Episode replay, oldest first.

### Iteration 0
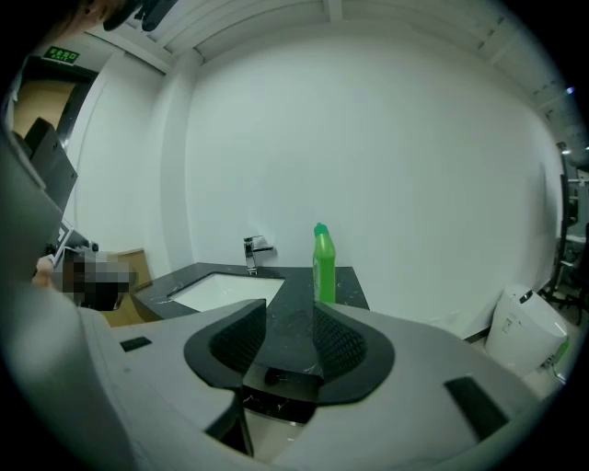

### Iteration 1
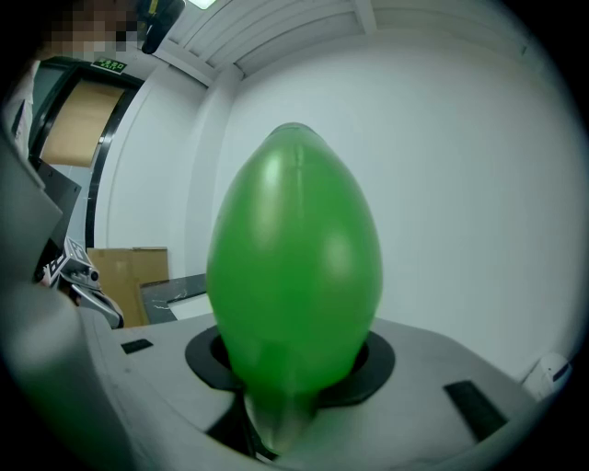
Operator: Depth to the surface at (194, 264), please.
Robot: 857 mm
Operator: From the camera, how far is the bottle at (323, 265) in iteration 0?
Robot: 281 mm
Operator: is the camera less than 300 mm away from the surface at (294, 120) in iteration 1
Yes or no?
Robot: No
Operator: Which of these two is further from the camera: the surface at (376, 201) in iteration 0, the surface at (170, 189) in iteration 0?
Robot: The surface at (170, 189) in iteration 0
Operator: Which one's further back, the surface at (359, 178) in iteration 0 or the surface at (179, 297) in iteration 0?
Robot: The surface at (359, 178) in iteration 0
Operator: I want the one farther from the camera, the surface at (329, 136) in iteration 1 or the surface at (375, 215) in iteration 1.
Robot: The surface at (329, 136) in iteration 1
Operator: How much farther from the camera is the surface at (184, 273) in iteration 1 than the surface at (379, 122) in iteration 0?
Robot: 275 mm
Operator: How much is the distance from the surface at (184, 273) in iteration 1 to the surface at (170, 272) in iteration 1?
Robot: 309 mm
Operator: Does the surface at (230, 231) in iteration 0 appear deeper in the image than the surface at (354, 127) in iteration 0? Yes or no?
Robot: Yes
